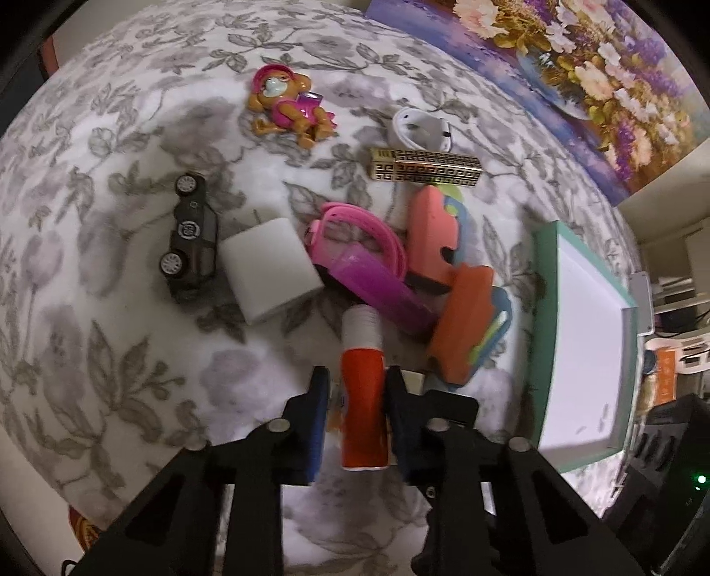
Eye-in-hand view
<question>nearer the camera? the white cube-shaped charger or the gold-patterned bar
Reply in plain English.</question>
<answer>The closer one is the white cube-shaped charger.</answer>
<question>Edge to edge, how wide is the red glue stick? Roughly is fine. Reply in plain English.</question>
<answer>Something like 17 millimeters.</answer>
<question>The red glue stick is how far from the camera? Roughly is fine. Reply in plain English.</question>
<answer>The camera is 97 millimeters from the red glue stick.</answer>
